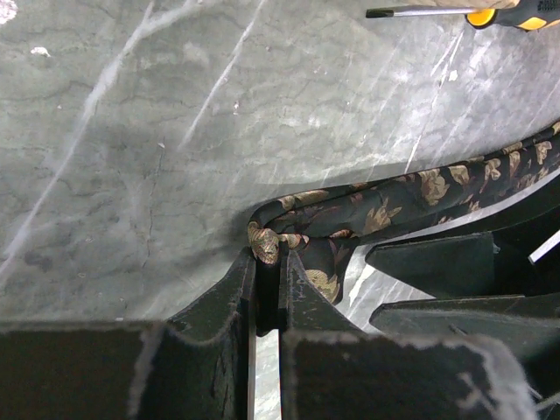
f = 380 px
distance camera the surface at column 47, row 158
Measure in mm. 105 millimeters
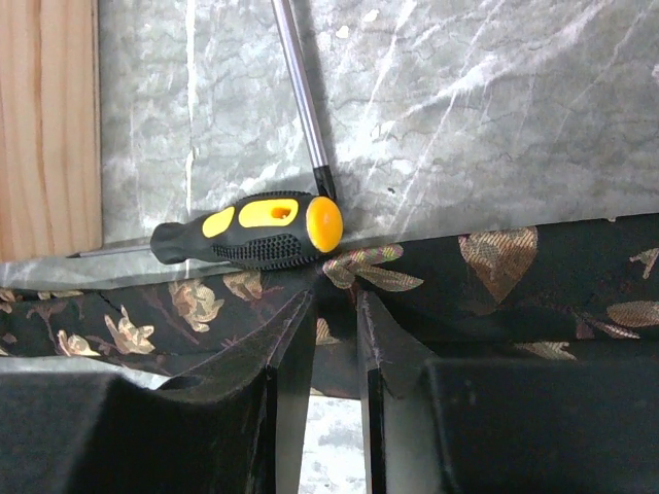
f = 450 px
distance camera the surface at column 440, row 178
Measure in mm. 139 millimeters
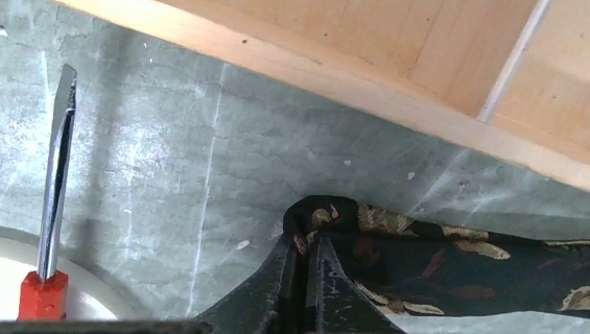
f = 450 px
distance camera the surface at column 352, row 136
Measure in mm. 145 millimeters
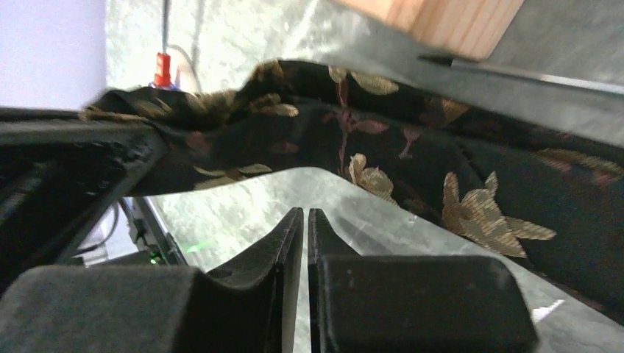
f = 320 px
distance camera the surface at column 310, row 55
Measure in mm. 152 millimeters
